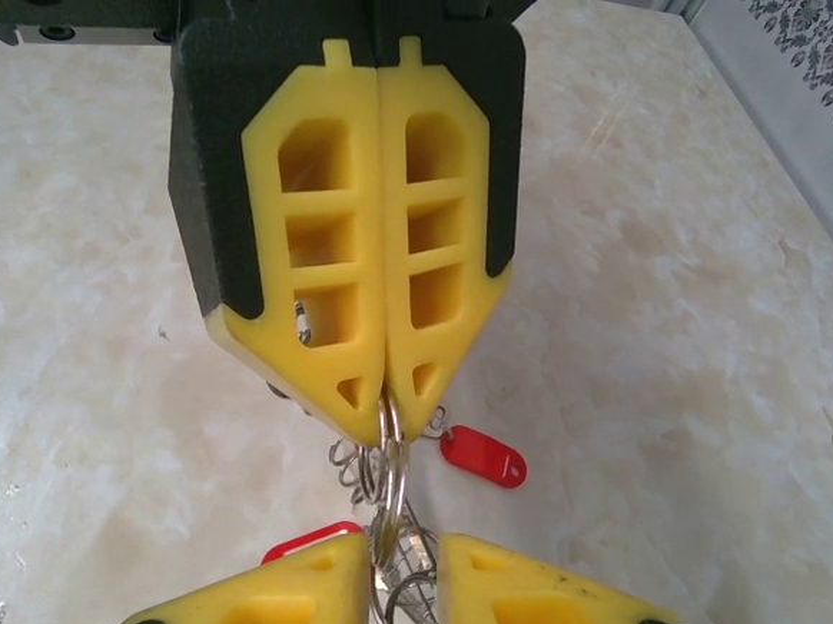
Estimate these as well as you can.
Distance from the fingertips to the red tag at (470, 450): 0.199 m.
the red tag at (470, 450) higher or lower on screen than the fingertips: Higher.
